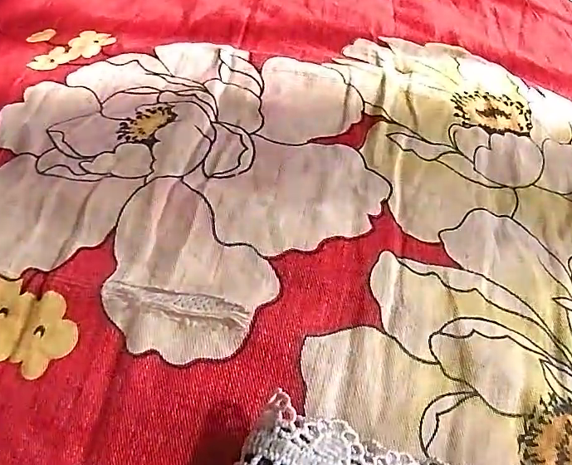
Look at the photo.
Q1. what is distance of the surface at column 87, row 36 to the camera
A1. around 25.5 centimeters

Q2. Seen from the camera, which is farther off, the surface at column 501, row 279 or the surface at column 394, row 75?
A2. the surface at column 394, row 75

Q3. Where along the depth axis is the surface at column 261, row 81, counting from the camera?
A3. around 21.9 centimeters

Q4. What is the depth value of the surface at column 516, row 349?
A4. around 14.8 centimeters

Q5. Estimate how far from the lens the surface at column 212, row 317 is.
A5. around 14.6 centimeters

Q6. Depth to the surface at column 135, row 266, please.
A6. around 15.6 centimeters

